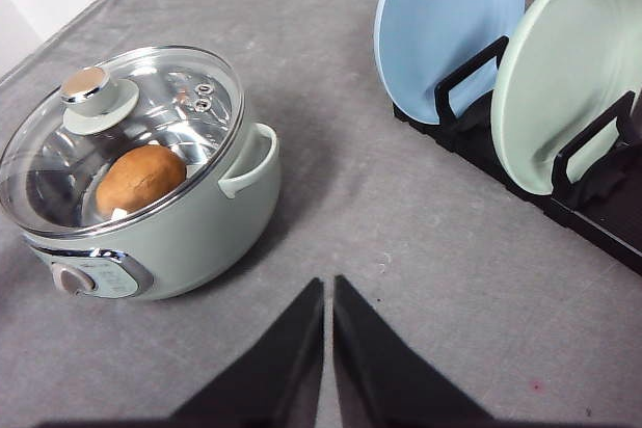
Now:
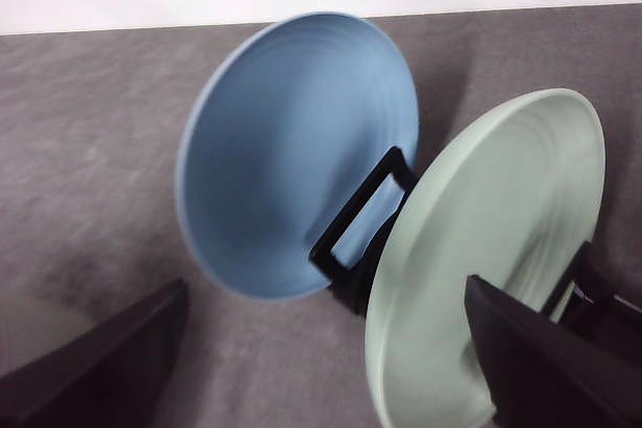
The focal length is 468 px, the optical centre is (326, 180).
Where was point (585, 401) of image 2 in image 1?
on the gripper
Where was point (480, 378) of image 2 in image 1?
[542, 173]
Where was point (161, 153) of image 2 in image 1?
[306, 49]
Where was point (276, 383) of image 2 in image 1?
[386, 183]
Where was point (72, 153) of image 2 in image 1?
[234, 43]
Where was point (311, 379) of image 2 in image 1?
[412, 183]
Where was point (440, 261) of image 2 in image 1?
[543, 58]
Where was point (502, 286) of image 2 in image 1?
[568, 118]
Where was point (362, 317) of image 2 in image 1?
[454, 153]
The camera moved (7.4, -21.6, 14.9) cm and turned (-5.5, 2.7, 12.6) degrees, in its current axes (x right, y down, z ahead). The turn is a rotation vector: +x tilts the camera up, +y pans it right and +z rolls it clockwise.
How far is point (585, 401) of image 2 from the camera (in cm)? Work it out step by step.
Match in image 1: it moves with the camera, so can't triangulate
Estimated depth ≈ 7.7 cm
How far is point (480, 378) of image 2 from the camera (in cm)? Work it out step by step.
Match in image 1: (542, 173)
Lens distortion: small
Corrected for the turn = (542, 173) rotated by (5.5, -2.7, -12.6) degrees = (507, 85)
Disparity in y = 85 - 378 = -293 px
Pixels from centre = 85 - 180 = -95 px
Depth = (focal length · move down - pixels from centre · move ahead) / disparity = (468 · (-21.6) - (-95) · 14.9) / (-293) = (-10108.8 - (-1415.5)) / (-293) = -8693.3 / (-293) = 29.7 cm
